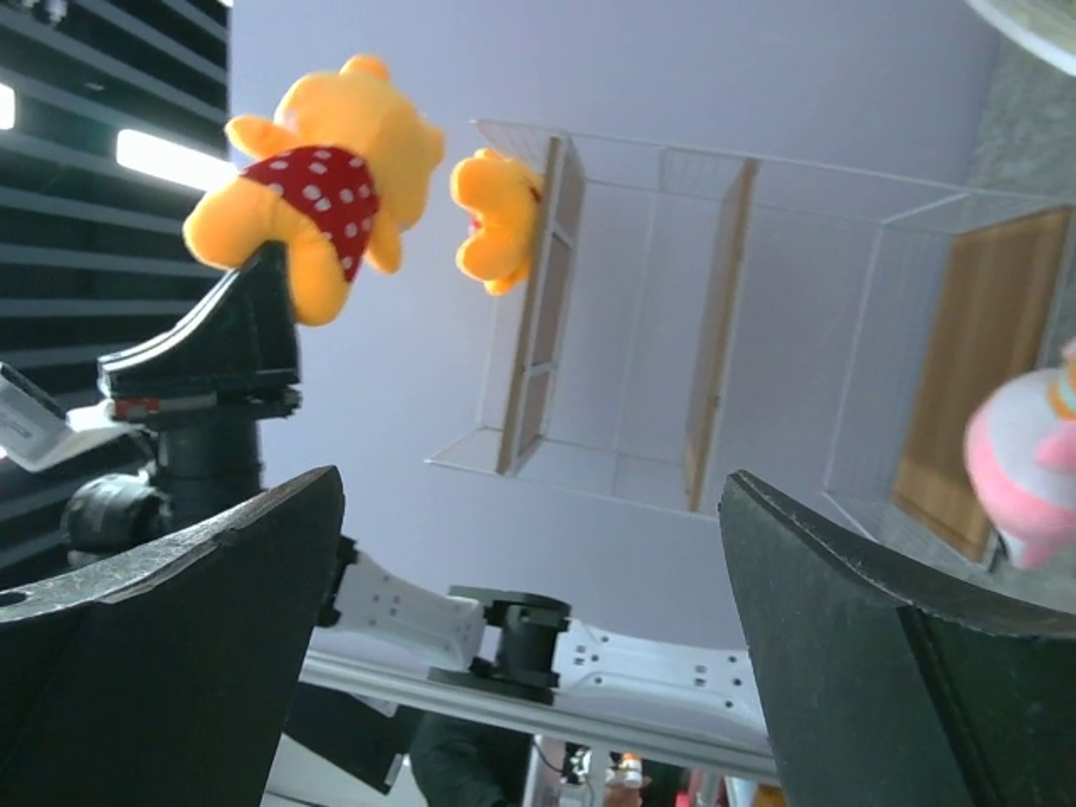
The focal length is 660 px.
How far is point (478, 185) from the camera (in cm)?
54.5
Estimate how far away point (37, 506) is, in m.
2.240
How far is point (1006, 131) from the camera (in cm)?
63.2
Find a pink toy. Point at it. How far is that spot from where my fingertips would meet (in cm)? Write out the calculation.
Where the fingertips would meet: pixel (526, 481), depth ≈ 14.9 cm
Pink toy: pixel (1021, 432), depth ≈ 39.2 cm
Forward = object depth - fingertip depth = 39.2 - 14.9 = 24.3 cm
Right of the fingertips ≈ 28.8 cm
Down from the fingertips ≈ 0.2 cm
Total distance = sqrt(forward^2 + right^2 + down^2) = sqrt(24.3^2 + 28.8^2 + 0.2^2) = 37.7 cm
